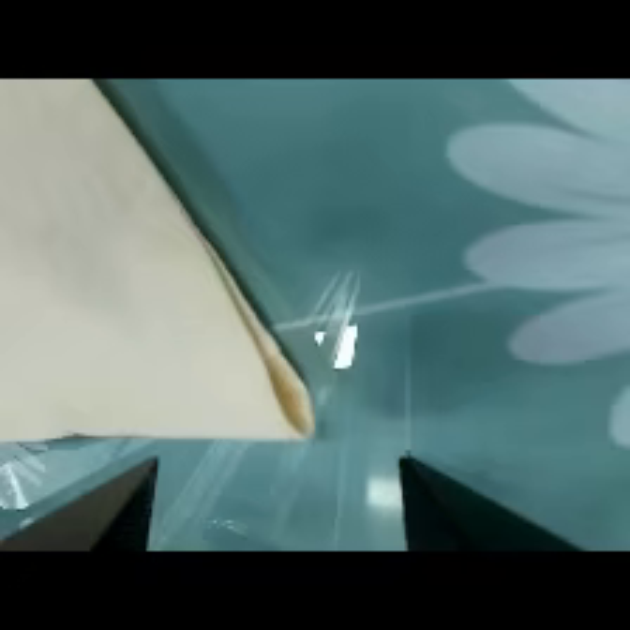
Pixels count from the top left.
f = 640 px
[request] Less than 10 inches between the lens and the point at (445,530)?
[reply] yes
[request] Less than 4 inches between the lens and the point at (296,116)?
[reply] no
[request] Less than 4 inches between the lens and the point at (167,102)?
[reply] no
